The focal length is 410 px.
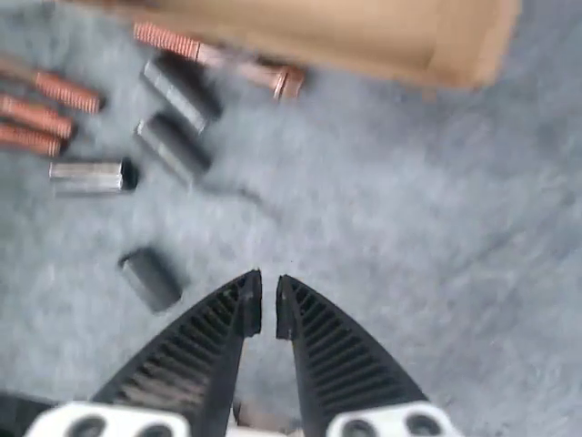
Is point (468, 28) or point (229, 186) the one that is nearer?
point (468, 28)

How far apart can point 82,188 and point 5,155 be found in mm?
46

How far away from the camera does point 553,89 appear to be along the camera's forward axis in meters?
0.19

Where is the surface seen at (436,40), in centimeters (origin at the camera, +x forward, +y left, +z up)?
(17.8, -5.9, 7.7)

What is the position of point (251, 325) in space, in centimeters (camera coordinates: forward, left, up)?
(11.6, 1.4, -3.0)

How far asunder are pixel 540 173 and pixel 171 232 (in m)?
0.19

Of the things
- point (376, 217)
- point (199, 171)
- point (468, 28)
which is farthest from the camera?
point (376, 217)

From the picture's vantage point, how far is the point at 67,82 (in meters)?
0.18

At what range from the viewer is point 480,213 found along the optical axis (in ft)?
0.68

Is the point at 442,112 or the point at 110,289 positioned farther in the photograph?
the point at 110,289

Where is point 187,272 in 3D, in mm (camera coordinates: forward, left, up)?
(221, 61, -29)

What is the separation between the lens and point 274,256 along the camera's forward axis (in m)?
0.22

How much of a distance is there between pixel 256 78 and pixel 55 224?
129 mm

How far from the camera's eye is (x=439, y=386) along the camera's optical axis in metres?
0.25

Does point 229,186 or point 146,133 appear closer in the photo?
point 146,133

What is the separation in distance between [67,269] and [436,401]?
22.8cm

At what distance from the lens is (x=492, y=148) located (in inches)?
7.70

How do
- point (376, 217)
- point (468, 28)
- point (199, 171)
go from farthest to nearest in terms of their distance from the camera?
point (376, 217)
point (199, 171)
point (468, 28)

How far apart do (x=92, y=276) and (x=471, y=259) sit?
20.3 centimetres

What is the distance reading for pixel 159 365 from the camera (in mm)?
89

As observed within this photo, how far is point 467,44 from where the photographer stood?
158 mm

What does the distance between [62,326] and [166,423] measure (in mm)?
198

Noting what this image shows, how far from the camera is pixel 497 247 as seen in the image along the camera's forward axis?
21.5 centimetres
